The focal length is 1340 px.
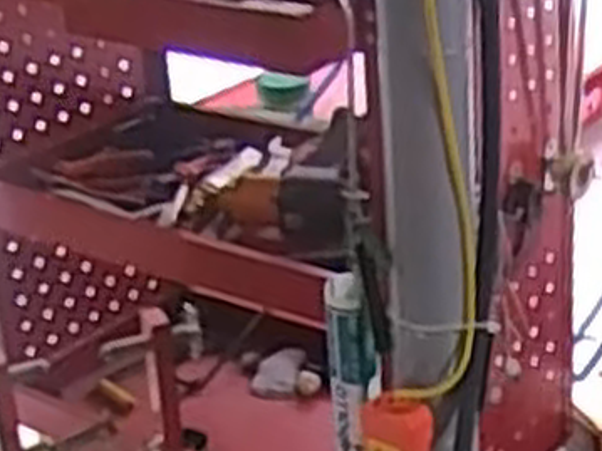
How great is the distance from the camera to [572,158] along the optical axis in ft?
4.947

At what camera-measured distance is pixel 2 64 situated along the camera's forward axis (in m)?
1.789

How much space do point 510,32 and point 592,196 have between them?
135.6cm

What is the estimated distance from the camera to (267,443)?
1.924 m

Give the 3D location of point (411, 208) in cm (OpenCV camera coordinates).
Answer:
(9.3, -1.4, 112.2)

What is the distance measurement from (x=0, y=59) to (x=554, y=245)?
2.487 ft

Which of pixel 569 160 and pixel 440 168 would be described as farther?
pixel 569 160

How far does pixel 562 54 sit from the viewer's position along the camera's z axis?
4.651 ft

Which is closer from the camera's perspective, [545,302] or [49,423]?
[545,302]

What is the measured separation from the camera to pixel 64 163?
1.854m

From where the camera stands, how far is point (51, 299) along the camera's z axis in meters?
1.937

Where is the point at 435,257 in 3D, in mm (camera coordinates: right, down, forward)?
(114, 27, 1134)

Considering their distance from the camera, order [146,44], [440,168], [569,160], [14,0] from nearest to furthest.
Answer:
[440,168] → [569,160] → [14,0] → [146,44]

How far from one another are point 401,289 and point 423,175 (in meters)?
0.116

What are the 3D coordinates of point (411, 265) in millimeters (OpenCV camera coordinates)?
(95, 34, 1146)

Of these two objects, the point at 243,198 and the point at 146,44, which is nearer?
the point at 243,198

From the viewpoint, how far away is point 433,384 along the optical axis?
1.182m

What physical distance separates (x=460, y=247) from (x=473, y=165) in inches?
2.78

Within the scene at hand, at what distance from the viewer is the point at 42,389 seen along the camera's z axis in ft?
6.326

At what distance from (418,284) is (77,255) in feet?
2.990

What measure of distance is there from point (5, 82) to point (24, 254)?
24.3cm

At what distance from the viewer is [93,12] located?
6.205 feet

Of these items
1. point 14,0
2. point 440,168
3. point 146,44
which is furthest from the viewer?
point 146,44
